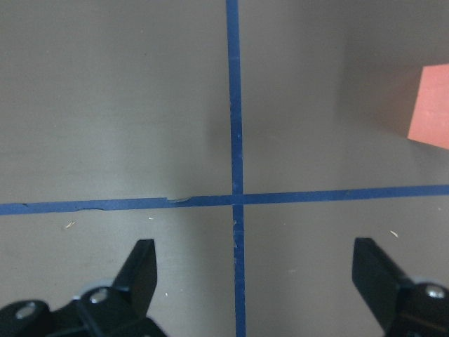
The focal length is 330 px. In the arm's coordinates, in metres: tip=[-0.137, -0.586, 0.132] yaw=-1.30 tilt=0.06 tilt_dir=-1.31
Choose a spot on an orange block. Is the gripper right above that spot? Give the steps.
Orange block: pixel (429, 126)
Spot straight below the gripper: (237, 178)
Error right in the image: about 0.156 m
Error up in the image: about 0.046 m
Image right, in the arm's axes = (cos(yaw), sin(yaw)) = (cos(-1.30), sin(-1.30)) = (0.267, -0.964)
Image up, in the arm's axes = (-sin(yaw), cos(yaw)) = (0.964, 0.267)
Move = error right * image right + error up * image up = 0.156 * (0.267, -0.964) + 0.046 * (0.964, 0.267) = (0.086, -0.138) m
Target = tip + move = (-0.137, -0.586) + (0.086, -0.138) = (-0.051, -0.724) m
Distance to move = sqrt(0.086^2 + (-0.138)^2) = 0.163 m
Lined up (within 0.02 m)? 0.163 >= 0.02, so no
